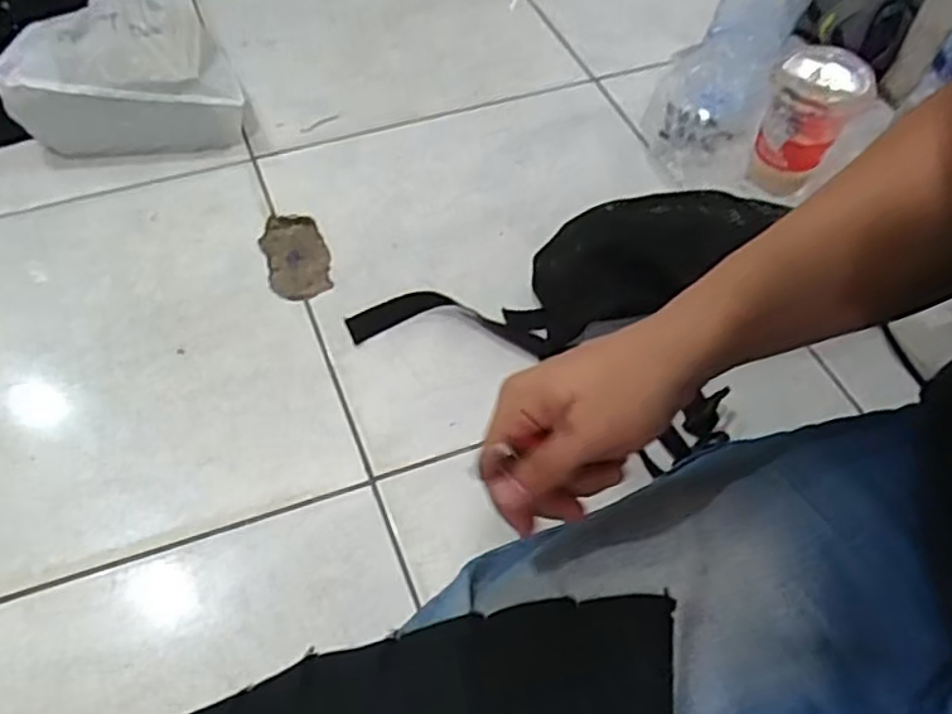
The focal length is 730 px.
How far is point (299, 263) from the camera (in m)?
0.681
